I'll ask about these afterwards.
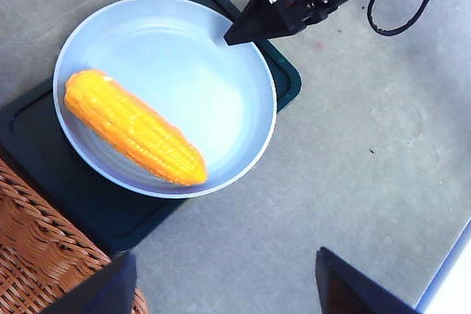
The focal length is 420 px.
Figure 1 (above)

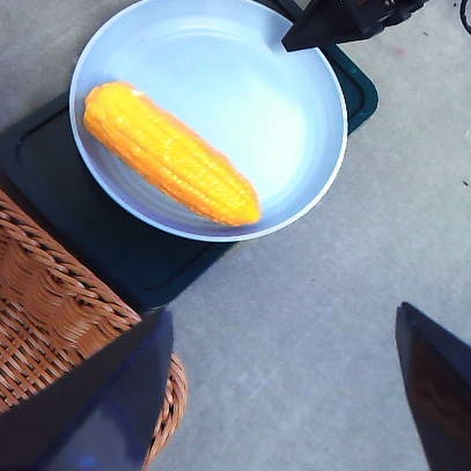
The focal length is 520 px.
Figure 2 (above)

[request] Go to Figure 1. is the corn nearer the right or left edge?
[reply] left
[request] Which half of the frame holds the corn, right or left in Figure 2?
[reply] left
